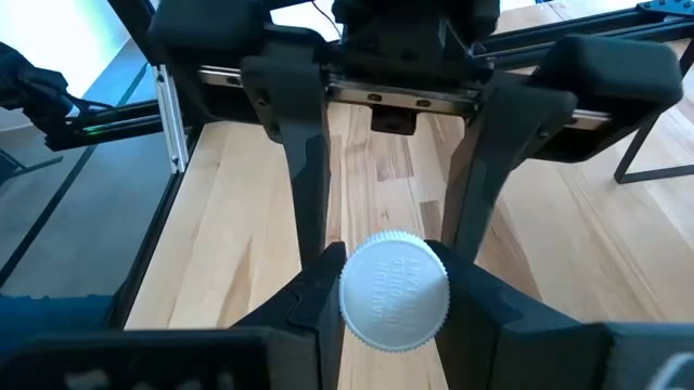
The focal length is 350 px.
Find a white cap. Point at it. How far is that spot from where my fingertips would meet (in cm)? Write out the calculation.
Where the fingertips would meet: pixel (388, 254), depth: about 10.9 cm
White cap: pixel (393, 289), depth: about 8.2 cm
Forward = object depth - fingertip depth = 8.2 - 10.9 = -2.7 cm
Right of the fingertips: about -0.1 cm
Down from the fingertips: about 0.4 cm
Distance = sqrt(forward^2 + right^2 + down^2) = sqrt((-2.7)^2 + (-0.1)^2 + 0.4^2) = 2.7 cm
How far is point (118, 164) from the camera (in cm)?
193.3
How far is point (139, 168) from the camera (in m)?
1.869
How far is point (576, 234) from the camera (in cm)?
32.8
